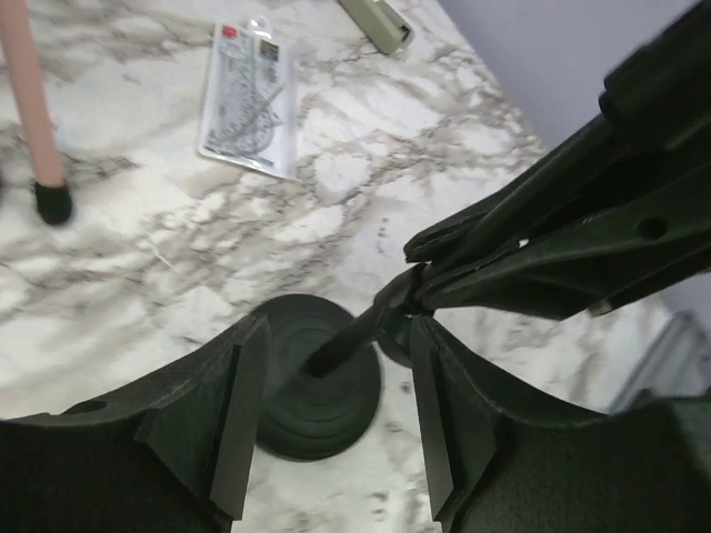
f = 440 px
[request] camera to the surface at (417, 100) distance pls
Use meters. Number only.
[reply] 0.527
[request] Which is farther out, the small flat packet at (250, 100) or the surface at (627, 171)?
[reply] small flat packet at (250, 100)
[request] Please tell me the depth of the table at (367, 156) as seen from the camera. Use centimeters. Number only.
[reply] 43.6
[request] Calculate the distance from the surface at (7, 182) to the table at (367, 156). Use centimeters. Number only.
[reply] 28.9
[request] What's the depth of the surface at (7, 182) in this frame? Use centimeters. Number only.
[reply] 26.1
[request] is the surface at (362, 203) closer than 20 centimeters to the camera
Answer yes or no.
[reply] no
